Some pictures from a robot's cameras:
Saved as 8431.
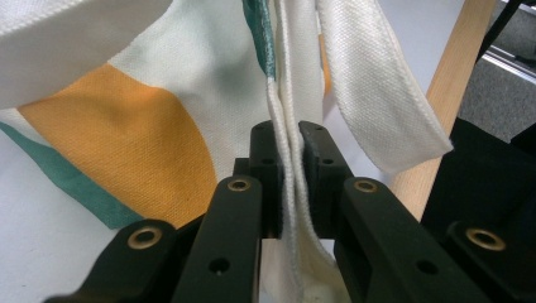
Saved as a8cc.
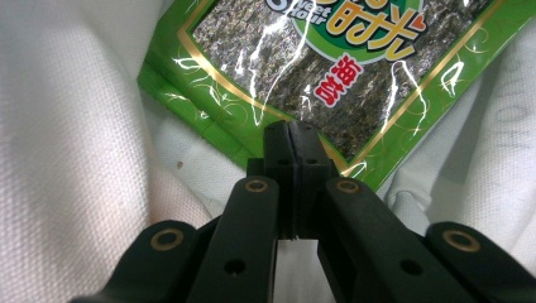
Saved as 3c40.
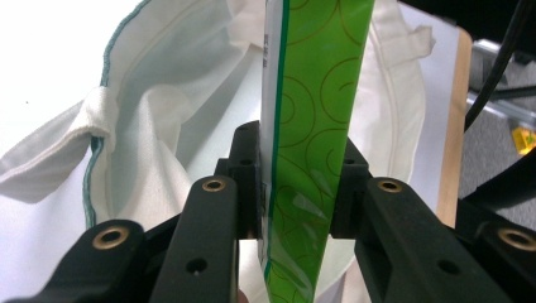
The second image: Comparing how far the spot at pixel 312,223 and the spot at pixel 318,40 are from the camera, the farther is the spot at pixel 318,40.
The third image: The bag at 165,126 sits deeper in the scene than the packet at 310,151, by 11.2 centimetres.
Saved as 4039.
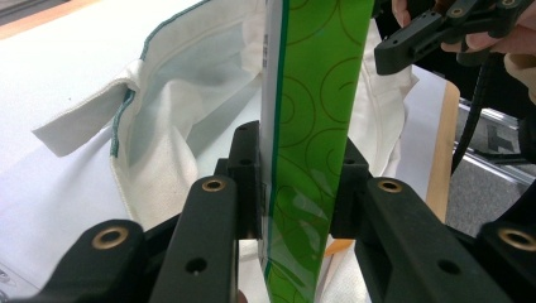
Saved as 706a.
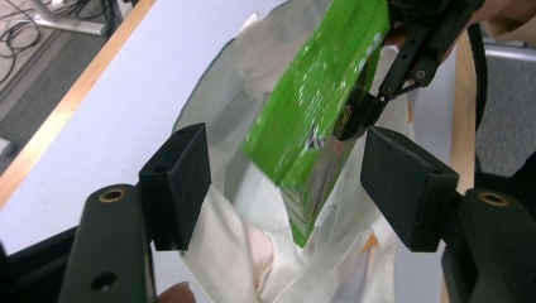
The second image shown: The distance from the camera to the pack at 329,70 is 10.5 centimetres.
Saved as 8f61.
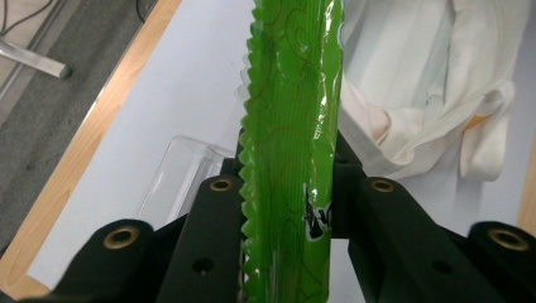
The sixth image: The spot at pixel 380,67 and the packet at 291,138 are 32.2 centimetres apart.
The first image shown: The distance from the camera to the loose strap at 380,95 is 9.5 centimetres.
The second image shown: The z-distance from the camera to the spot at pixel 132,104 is 6.9 centimetres.
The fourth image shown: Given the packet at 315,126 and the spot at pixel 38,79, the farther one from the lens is the spot at pixel 38,79.
